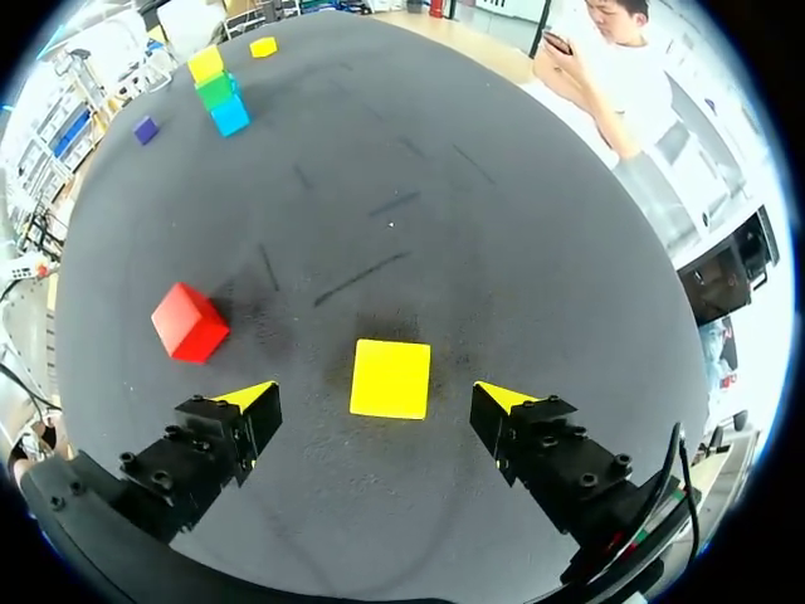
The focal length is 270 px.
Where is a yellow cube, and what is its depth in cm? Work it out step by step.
Position in the image: (393, 370)
Edges: (354, 377), (428, 382)
Size in pixels = √((428 − 354)² + (382 − 377)²) = 74 px
Real size ≈ 2.9 cm
Depth = focal length × real size ÷ size in pixels = 270 × 2.9 ÷ 74 = 10.6 cm
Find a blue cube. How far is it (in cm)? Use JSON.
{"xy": [230, 116], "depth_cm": 17.9}
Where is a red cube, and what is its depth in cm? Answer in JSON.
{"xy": [191, 327], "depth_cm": 10.3}
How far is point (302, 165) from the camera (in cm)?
17.3
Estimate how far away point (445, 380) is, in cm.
12.6
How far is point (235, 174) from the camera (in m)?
0.173
